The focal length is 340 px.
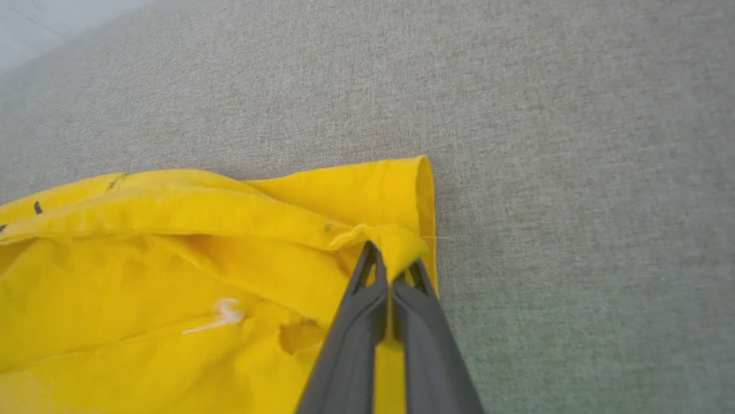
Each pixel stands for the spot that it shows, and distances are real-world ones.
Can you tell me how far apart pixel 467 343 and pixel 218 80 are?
0.656 feet

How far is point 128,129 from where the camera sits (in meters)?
0.229

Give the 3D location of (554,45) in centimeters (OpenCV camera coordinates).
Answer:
(7.7, -6.7, 13.7)

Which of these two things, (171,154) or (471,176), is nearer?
(471,176)

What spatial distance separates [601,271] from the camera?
100 millimetres

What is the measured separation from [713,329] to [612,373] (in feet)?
0.102

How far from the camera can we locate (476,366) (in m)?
0.103

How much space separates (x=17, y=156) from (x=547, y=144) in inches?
15.38

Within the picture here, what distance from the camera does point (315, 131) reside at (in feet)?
0.536

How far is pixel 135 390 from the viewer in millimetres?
129

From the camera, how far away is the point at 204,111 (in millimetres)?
203

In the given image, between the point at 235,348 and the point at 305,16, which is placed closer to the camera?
the point at 235,348

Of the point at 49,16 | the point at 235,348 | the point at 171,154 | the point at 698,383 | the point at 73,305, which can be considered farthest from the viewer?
the point at 49,16

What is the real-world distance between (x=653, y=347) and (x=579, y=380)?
0.023m

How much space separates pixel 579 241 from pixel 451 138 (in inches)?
2.40

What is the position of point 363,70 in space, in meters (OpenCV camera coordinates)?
(-0.002, -0.066, 0.169)

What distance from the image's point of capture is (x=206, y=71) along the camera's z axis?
22.2 cm

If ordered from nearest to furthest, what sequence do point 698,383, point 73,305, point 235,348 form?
point 698,383, point 235,348, point 73,305

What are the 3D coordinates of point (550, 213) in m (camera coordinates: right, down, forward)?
(0.063, 0.002, 0.111)

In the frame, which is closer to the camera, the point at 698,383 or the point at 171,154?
the point at 698,383

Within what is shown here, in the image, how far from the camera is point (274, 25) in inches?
8.57

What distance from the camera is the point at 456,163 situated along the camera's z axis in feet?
0.429
